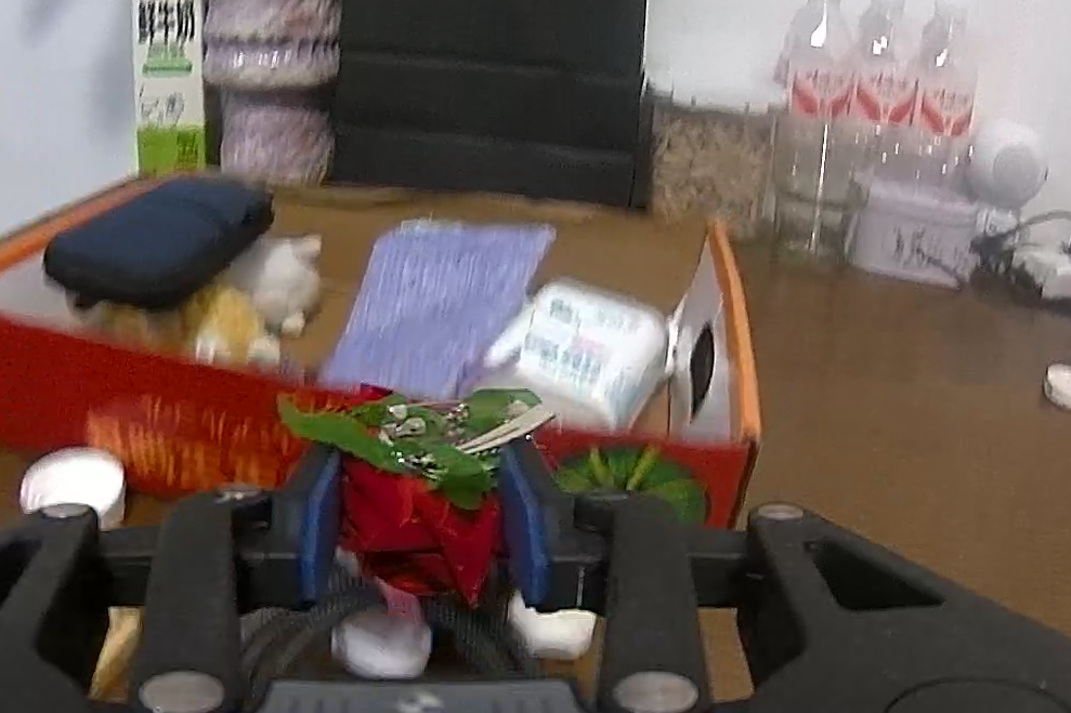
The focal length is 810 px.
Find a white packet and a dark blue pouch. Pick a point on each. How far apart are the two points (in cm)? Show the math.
White packet: at (585, 346), depth ≈ 32.6 cm
Dark blue pouch: at (162, 243), depth ≈ 34.9 cm
Gap in the image plane ≈ 18.8 cm
Depth gap = 34.9 − 32.6 = 2.3 cm
Total distance = √(gap in the image plane² + depth gap²) = √(18.8² + 2.3²) = 18.9 cm
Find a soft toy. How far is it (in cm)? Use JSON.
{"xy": [271, 287], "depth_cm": 43.7}
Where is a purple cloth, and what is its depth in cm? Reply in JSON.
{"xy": [444, 298], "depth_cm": 38.5}
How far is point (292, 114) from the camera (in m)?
0.728
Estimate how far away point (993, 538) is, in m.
0.275
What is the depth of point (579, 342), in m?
0.328
